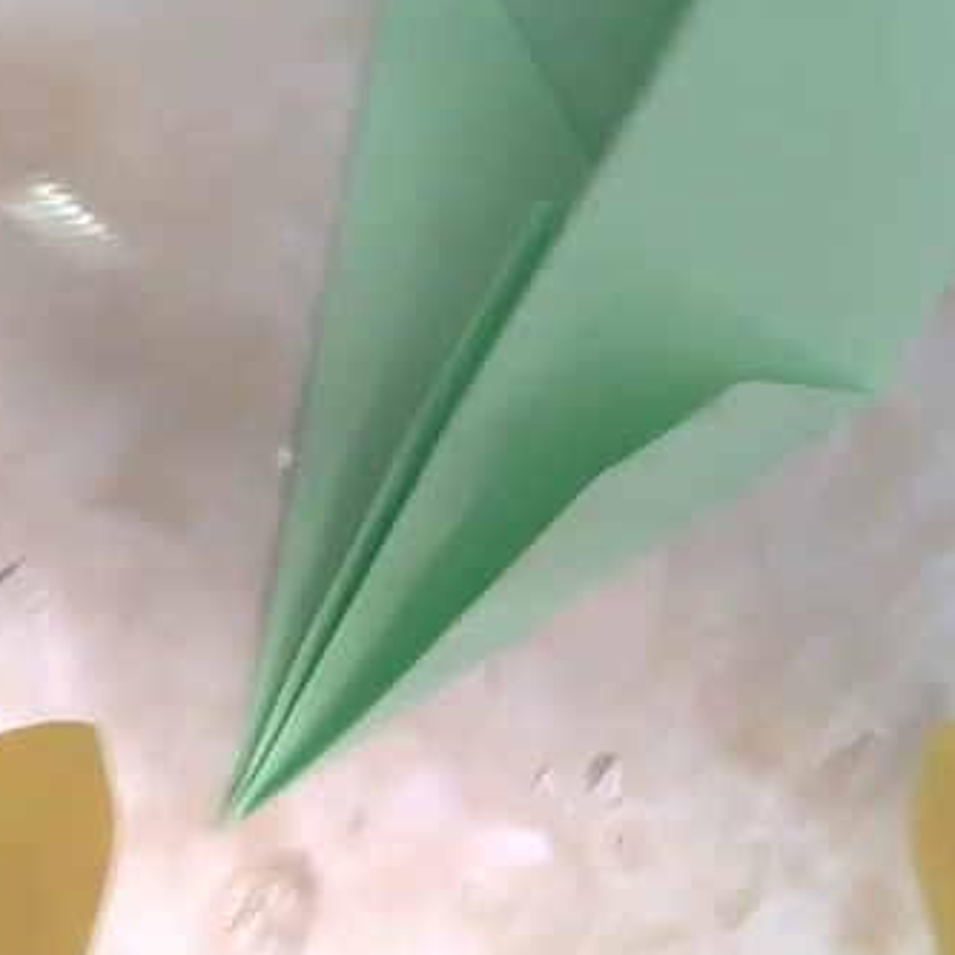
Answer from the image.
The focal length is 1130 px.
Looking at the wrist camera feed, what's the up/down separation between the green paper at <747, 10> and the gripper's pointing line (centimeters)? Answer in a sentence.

On the wrist cam picture, the green paper at <747, 10> is away from where the fingers aim, vertically, by 4.5 cm up.

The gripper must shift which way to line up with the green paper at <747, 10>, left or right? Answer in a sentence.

The side of the gripper that the green paper at <747, 10> is on is the right.

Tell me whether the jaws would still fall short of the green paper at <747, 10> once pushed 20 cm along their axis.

No.

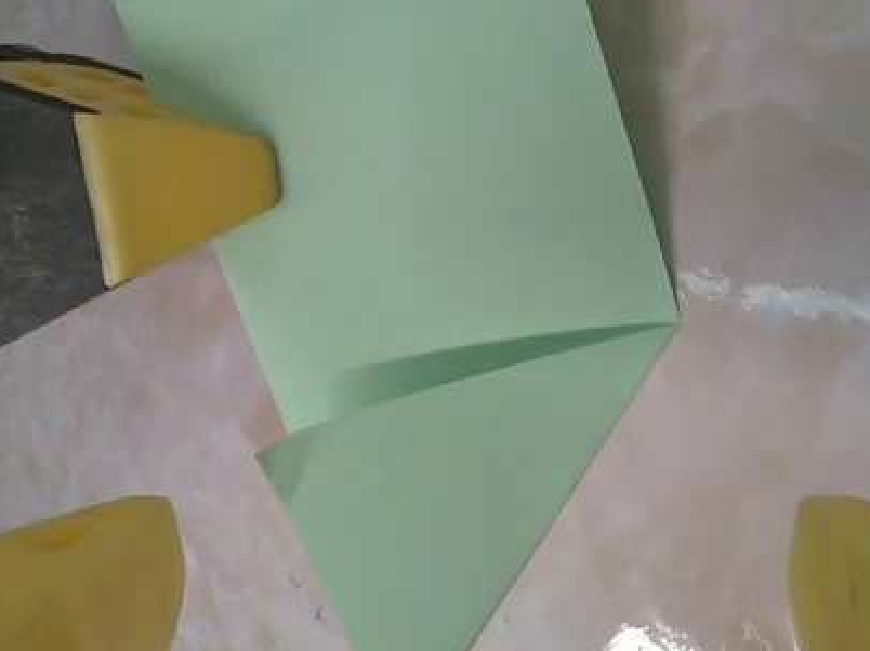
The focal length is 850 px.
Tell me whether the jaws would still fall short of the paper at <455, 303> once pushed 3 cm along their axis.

Yes.

